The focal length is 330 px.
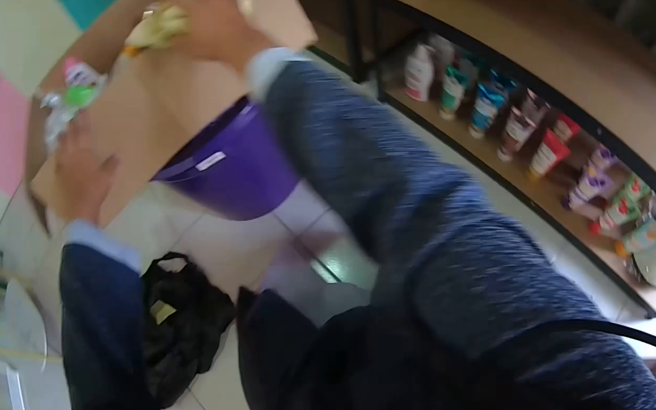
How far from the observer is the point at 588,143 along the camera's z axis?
0.673 metres

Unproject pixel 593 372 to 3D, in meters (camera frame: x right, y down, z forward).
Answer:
(0.127, 0.089, 0.105)

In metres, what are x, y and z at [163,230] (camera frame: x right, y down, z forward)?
(-0.561, 0.089, 1.001)

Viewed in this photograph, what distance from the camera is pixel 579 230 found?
701mm

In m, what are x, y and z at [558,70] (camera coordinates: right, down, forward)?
(0.423, -0.254, 0.457)

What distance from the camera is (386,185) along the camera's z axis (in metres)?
0.204

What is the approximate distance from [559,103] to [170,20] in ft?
2.229

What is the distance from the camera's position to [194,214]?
3.318 feet

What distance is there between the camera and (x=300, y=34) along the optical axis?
0.471 meters

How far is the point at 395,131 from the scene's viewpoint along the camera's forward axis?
226mm

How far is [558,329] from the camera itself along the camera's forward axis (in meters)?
0.129

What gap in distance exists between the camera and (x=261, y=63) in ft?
0.855

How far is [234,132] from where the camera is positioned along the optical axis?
0.553 meters

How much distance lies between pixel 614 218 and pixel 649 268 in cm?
19.8
